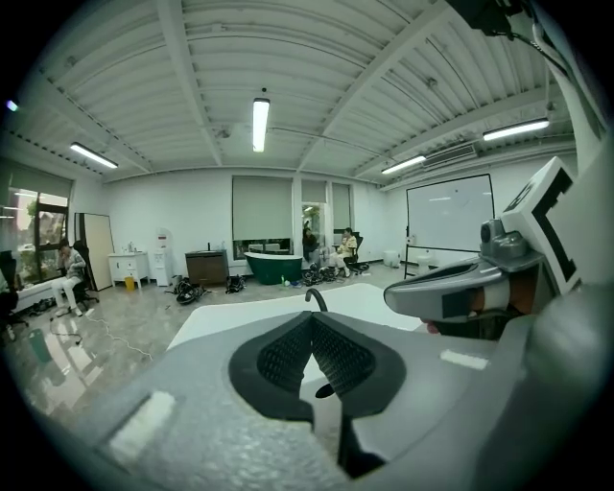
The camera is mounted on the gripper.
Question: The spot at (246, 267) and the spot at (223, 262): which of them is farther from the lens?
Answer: the spot at (246, 267)

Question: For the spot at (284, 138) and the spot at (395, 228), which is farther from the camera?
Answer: the spot at (395, 228)

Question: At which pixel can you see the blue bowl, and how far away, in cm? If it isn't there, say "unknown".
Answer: unknown

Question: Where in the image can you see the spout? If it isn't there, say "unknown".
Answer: (320, 301)

